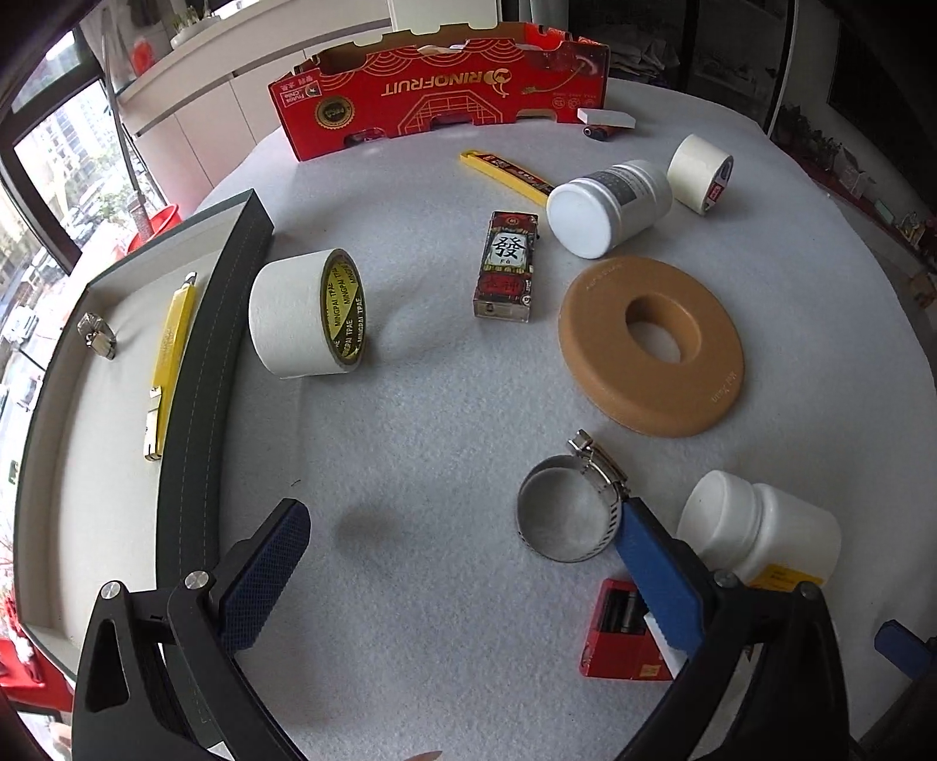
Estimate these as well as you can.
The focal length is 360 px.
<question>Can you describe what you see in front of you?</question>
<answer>A table with a pale grey cloth holds rolls of tape, white bottles, a brown ring, a metal hose clamp, small boxes and a tray, with a red fruit carton at the back and windows to the left.</answer>
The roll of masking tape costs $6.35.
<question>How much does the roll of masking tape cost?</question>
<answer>The roll of masking tape costs $6.35.</answer>
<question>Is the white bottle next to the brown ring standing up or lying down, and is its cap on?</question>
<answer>Lying down, cap on</answer>
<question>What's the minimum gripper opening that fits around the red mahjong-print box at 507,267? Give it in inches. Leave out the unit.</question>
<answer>0.9</answer>
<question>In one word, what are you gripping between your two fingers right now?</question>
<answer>Nothing</answer>
